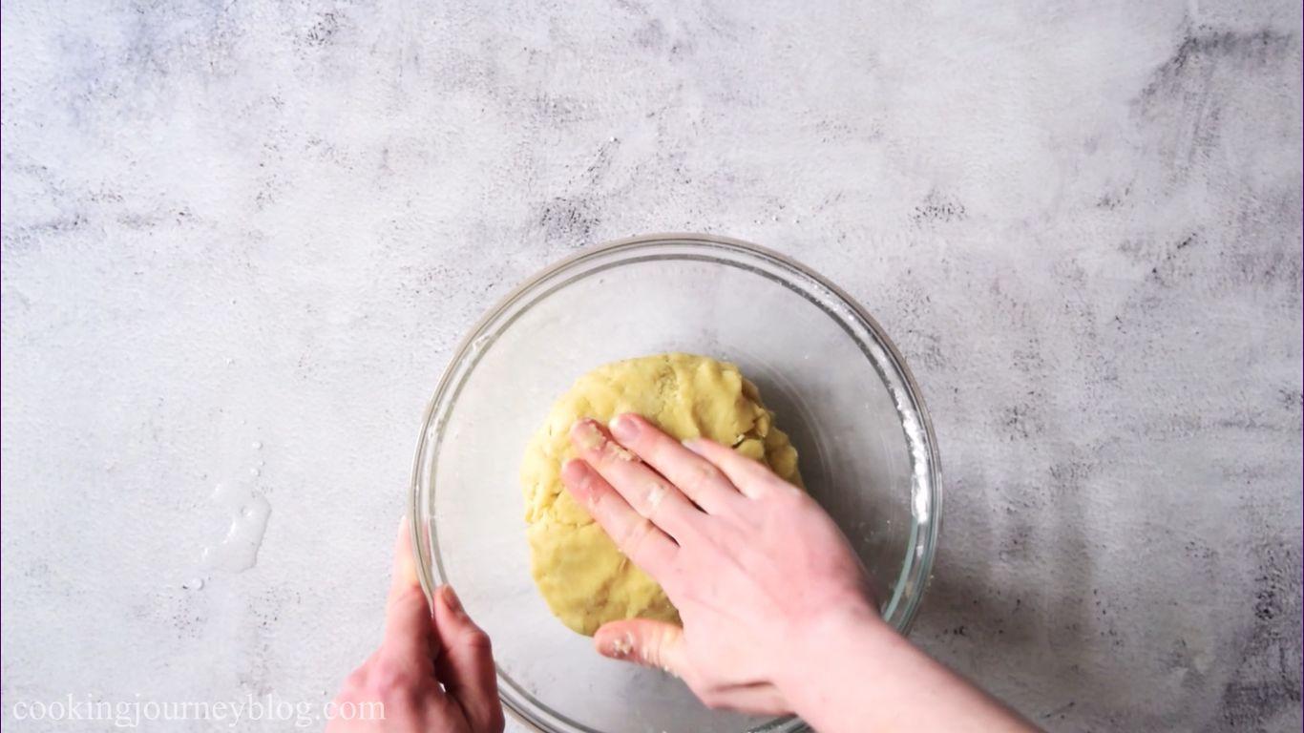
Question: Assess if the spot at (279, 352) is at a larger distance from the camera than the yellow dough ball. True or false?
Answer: true

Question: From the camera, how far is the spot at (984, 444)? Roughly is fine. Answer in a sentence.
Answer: That's 66 cm.

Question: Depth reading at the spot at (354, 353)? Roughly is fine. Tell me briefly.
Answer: Close to 67 cm.

